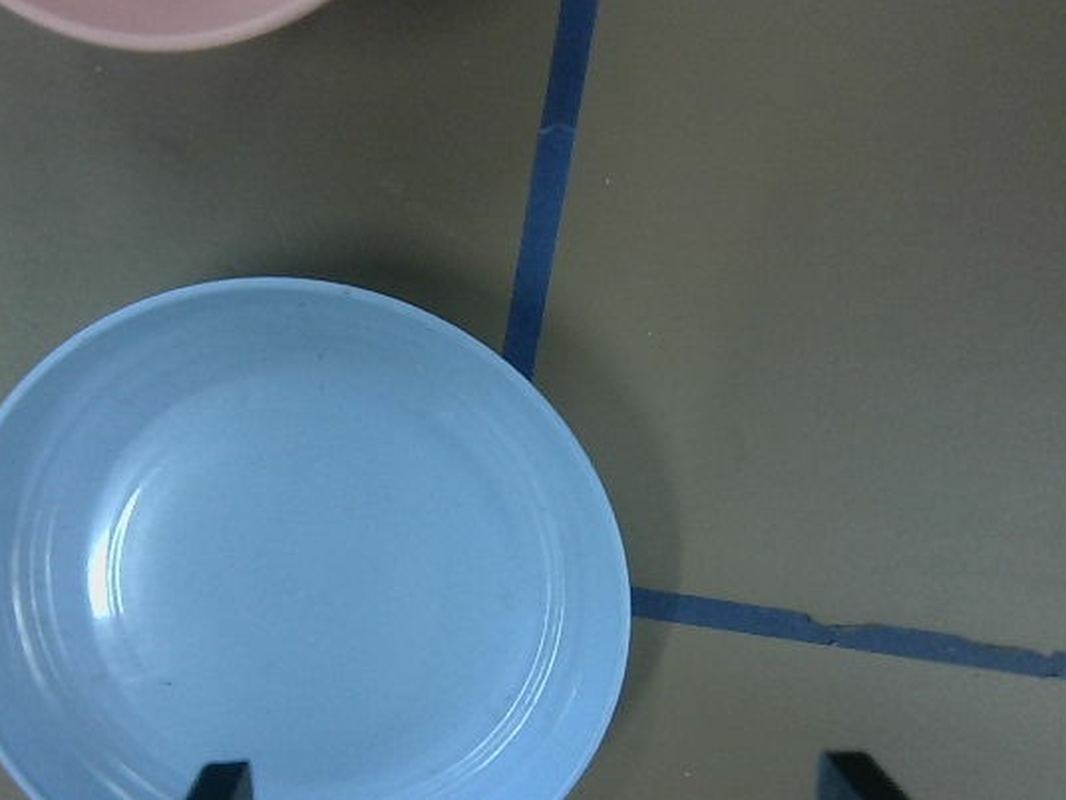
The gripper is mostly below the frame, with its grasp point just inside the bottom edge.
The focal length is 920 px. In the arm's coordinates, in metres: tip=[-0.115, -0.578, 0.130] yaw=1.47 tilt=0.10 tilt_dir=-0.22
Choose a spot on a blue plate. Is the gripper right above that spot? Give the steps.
Blue plate: pixel (273, 524)
Where the gripper would land: (507, 560)
Offset right in the picture ≈ -0.072 m
Offset up in the picture ≈ 0.012 m
Picture right, in the arm's axes = (cos(yaw), sin(yaw)) = (cos(1.47), sin(1.47)) = (0.101, 0.995)
Picture up, in the arm's axes = (-sin(yaw), cos(yaw)) = (-0.995, 0.101)
Move = offset right × picture right + offset up × picture up = -0.072 × (0.101, 0.995) + 0.012 × (-0.995, 0.101) = (-0.019, -0.070) m
New position = tip + move = (-0.115, -0.578) + (-0.019, -0.070) = (-0.134, -0.648) m
Distance to move = √((-0.019)² + (-0.070)²) = 0.073 m
Lined up (within 0.02 m)? 0.073 ≥ 0.02, so no
